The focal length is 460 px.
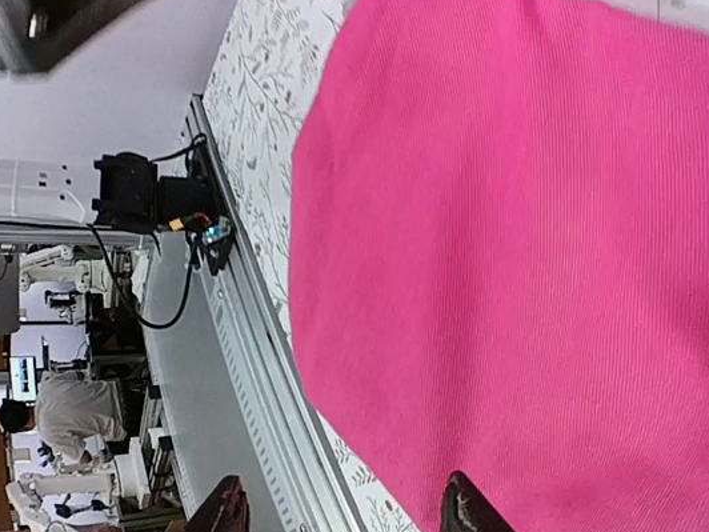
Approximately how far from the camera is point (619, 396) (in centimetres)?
13.3

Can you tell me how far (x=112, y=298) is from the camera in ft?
4.35

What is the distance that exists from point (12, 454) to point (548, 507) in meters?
3.69

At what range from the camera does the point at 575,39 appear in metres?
0.13

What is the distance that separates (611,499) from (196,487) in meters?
0.68

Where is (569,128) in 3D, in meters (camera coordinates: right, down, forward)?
(0.075, -0.047, 0.142)

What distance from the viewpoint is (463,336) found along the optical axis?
0.616 ft

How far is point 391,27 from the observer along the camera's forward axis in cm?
18.7

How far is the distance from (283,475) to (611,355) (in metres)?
0.34

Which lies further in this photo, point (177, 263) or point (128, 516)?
point (128, 516)

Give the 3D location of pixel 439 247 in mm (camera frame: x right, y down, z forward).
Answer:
(36, -8, 193)

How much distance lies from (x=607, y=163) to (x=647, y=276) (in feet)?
0.13

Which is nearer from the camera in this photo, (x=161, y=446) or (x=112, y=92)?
(x=112, y=92)

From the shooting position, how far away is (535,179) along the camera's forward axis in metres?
0.16

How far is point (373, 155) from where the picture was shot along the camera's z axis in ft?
0.71

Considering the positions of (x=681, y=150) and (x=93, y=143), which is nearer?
(x=681, y=150)

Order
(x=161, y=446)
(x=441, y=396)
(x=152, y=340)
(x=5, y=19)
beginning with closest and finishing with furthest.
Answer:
(x=5, y=19), (x=441, y=396), (x=161, y=446), (x=152, y=340)

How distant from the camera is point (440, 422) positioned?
0.20m

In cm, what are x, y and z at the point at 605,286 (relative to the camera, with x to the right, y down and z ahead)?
(8.5, 0.7, 13.7)

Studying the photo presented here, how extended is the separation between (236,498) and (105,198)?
0.45 metres

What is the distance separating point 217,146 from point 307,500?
16.69 inches

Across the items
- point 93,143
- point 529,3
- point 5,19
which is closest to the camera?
point 5,19

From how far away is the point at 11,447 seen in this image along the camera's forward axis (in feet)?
8.19
